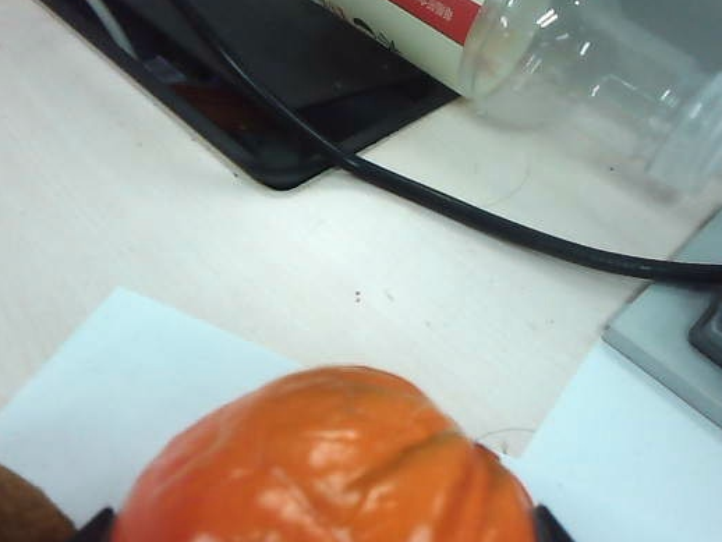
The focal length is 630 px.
1. From this vantage point, how far off is pixel column 633, row 29? A rough figure will do. Answer in a sentence.
Looking through the camera, pixel column 633, row 29 is about 9 inches away.
2. Given pixel column 82, row 198 and pixel column 658, row 470, return the one closer to the camera. Answer in a sentence.
Of the two, pixel column 82, row 198 and pixel column 658, row 470, the one nearest the camera is pixel column 658, row 470.
3. Say the depth of pixel column 512, row 59. A rough figure will do. Answer in a sentence.
The estimated depth of pixel column 512, row 59 from the camera is 9 inches.
4. By how much does the camera's distance to pixel column 149, row 209 exceed its distance to pixel column 699, row 520? A rough figure will do. Answer in a sentence.
Measured from the camera, pixel column 149, row 209 sits behind pixel column 699, row 520 by 2 inches.
5. How far back from the lens is pixel column 148, row 399? A rough figure will do. Tell me briefly.
The depth of pixel column 148, row 399 is 7 inches.
6. So how far is pixel column 699, row 520 from pixel column 149, row 209? A rough figure will do. Answer in a sentence.
As the crow flies, pixel column 699, row 520 to pixel column 149, row 209 is 7 inches.
